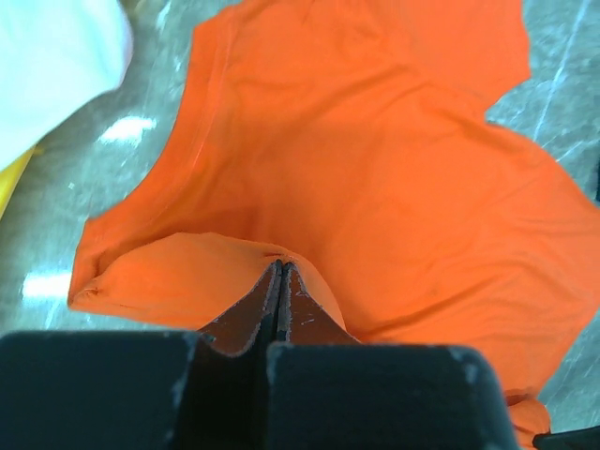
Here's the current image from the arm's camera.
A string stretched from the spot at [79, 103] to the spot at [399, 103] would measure 10.4 inches.
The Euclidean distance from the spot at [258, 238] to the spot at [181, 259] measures 3.0 inches.
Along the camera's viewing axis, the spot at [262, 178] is 12.4 inches out.
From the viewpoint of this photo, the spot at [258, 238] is 12.8 inches away.
